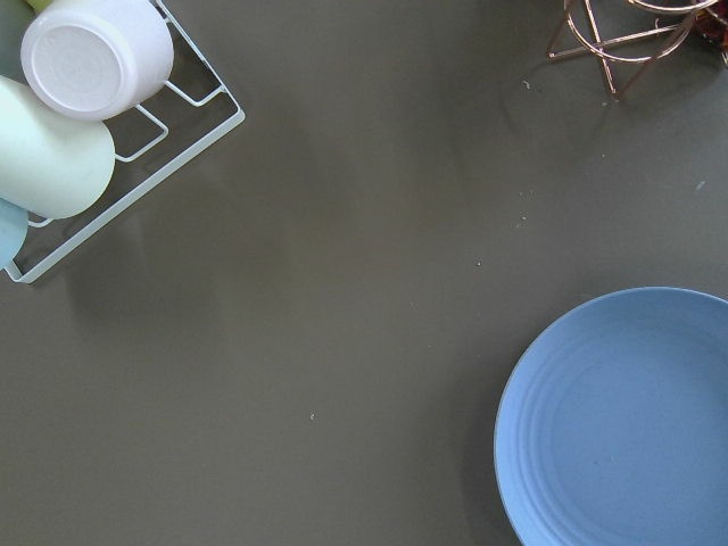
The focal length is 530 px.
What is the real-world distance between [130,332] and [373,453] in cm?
21.6

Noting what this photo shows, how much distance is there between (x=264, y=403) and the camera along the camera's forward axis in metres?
0.41

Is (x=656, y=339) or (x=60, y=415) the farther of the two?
(x=60, y=415)

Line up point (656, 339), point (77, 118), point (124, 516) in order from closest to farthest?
point (77, 118), point (656, 339), point (124, 516)

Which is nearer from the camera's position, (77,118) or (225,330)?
(77,118)

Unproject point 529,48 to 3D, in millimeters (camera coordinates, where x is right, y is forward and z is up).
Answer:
(131, 419, 181)

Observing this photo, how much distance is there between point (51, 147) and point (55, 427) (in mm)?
237

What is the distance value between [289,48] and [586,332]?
325 mm

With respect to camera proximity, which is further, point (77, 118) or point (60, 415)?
point (60, 415)

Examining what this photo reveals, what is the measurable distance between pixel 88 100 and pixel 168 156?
0.14m

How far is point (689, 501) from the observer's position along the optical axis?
1.229ft

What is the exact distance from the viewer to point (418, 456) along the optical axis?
0.40 metres

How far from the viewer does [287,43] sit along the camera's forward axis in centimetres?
43.8

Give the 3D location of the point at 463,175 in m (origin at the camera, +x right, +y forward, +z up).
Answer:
(0.077, 0.414, 0.079)

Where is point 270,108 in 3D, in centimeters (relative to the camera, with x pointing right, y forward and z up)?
(-7.7, 43.4, 13.7)

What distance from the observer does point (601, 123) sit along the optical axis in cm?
40.9

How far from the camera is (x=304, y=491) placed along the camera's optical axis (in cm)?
40.2

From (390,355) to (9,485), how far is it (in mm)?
324

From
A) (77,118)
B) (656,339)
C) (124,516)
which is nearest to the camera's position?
(77,118)

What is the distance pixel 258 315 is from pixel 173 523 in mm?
173

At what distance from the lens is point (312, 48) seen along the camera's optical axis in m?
0.43

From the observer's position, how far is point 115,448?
418 millimetres

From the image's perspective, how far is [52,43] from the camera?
27.7 cm
